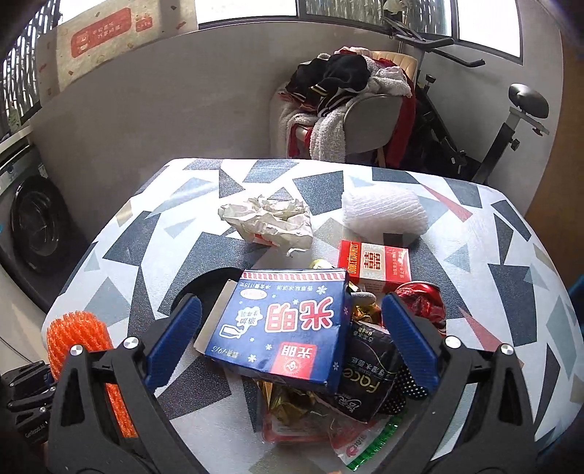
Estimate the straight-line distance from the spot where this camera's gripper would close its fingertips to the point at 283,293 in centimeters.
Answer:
2.2

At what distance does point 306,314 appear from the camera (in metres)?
0.132

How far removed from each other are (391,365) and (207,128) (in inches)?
47.85

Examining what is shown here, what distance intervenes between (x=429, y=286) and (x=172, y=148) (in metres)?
1.234

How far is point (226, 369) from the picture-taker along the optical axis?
18.7cm

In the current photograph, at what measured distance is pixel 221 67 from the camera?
831 millimetres

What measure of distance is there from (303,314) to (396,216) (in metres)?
0.214

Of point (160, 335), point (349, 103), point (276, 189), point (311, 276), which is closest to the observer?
point (160, 335)

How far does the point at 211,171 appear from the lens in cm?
49.6

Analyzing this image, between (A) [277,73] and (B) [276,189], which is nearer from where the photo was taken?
(B) [276,189]

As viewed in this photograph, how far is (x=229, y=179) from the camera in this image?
461 mm

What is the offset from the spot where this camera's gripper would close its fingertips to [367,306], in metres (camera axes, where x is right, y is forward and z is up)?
(0.061, 0.044, -0.024)

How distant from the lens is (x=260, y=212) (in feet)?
0.879

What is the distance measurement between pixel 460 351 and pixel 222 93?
1.217 meters

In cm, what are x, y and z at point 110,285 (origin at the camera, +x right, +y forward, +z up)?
(-28.7, 26.1, -8.1)

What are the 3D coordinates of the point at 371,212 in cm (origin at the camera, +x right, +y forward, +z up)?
(10.6, 28.5, 2.8)

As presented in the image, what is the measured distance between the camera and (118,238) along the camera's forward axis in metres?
0.339

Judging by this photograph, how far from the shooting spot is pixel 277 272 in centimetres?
16.5

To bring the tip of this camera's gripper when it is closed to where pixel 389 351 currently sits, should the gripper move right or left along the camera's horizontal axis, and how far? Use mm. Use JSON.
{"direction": "right", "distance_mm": 62}

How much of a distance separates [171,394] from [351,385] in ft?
0.590

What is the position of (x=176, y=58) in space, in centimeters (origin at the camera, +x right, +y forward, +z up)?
(-54.7, 70.7, 82.6)

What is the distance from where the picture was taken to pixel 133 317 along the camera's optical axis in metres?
0.226

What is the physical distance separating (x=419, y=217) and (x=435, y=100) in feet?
4.120

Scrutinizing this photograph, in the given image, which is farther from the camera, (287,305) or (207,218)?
(207,218)

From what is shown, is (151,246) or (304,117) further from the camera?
(304,117)

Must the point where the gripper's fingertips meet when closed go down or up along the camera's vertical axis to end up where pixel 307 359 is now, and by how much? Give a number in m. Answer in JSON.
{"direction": "down", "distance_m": 0.032}

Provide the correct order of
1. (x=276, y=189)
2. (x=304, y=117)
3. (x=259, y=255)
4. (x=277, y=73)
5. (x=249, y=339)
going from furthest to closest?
(x=277, y=73), (x=304, y=117), (x=276, y=189), (x=259, y=255), (x=249, y=339)
